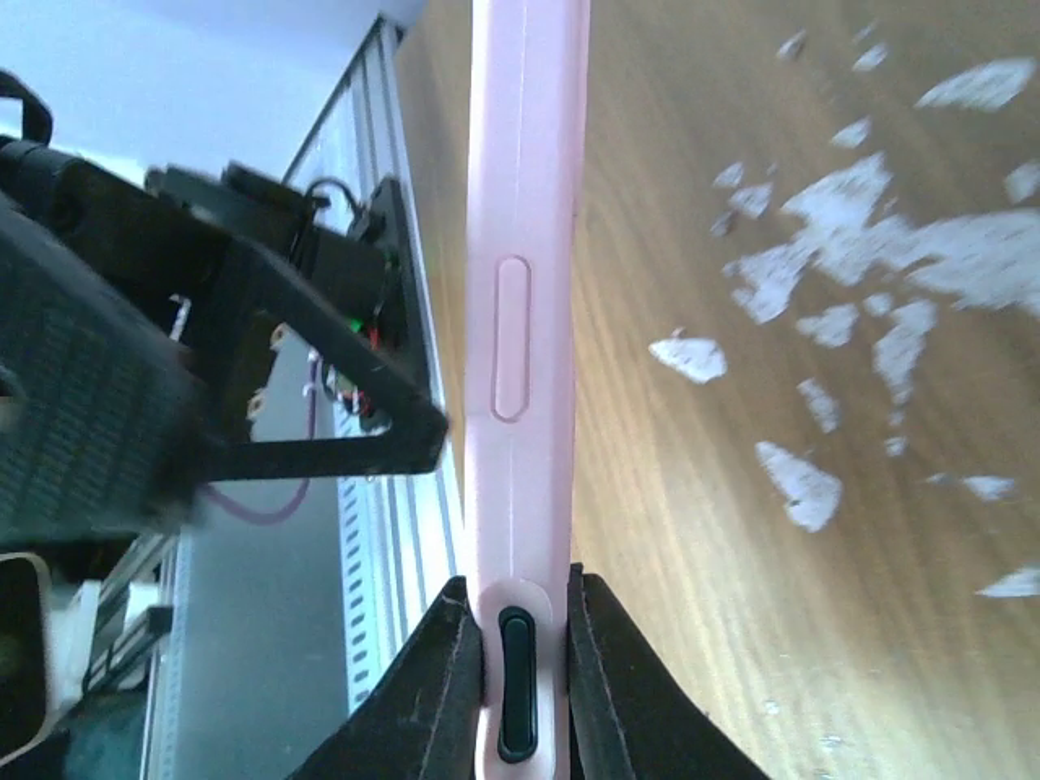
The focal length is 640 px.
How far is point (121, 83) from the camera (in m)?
0.607
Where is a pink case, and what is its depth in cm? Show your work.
Position in the image: (528, 41)
Edge pixels: (464, 387), (572, 390)
Span in pixels = √((572 - 464)² + (390 - 387)²) = 108 px
Physical span ≈ 1.2 cm
Depth = focal length × physical span / span in pixels = 640 × 1.2 / 108 = 7.1 cm
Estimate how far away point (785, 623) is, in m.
0.196
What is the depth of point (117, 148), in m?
0.660
